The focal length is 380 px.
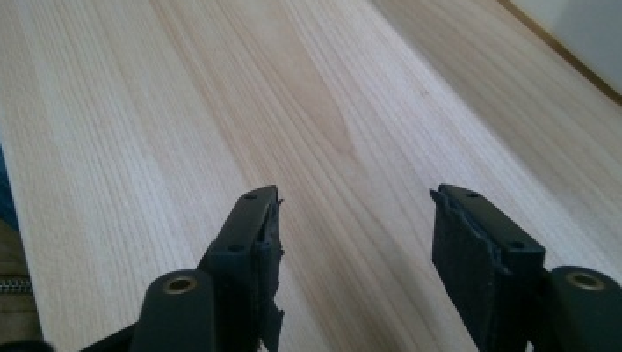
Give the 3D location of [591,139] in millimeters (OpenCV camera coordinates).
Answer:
(100, -13, 132)

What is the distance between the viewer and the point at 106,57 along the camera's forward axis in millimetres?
179

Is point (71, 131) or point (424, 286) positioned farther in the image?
point (71, 131)

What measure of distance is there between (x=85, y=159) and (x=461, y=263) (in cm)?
14.7

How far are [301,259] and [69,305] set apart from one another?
8.1cm

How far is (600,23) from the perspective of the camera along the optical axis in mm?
125

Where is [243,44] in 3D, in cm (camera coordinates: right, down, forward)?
(-3.0, -5.7, 17.1)

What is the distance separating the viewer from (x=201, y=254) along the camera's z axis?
132mm

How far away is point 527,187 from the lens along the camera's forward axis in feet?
0.42

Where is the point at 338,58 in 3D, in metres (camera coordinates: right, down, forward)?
(0.012, -0.049, 0.161)

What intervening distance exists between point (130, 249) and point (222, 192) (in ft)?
0.12

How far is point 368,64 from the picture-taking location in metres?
0.16

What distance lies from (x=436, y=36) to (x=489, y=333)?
12.8 centimetres

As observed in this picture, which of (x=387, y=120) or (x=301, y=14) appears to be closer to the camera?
(x=387, y=120)

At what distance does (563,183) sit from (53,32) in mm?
232

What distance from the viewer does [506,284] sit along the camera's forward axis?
0.07 metres

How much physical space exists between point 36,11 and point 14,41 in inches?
0.78

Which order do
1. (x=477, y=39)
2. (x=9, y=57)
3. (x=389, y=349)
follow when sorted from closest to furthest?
(x=389, y=349), (x=477, y=39), (x=9, y=57)

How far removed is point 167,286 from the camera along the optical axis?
6.5 centimetres

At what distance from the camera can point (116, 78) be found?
6.79 inches

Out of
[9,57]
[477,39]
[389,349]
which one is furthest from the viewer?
[9,57]

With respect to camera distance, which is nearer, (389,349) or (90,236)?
(389,349)

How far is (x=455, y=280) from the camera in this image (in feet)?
0.27
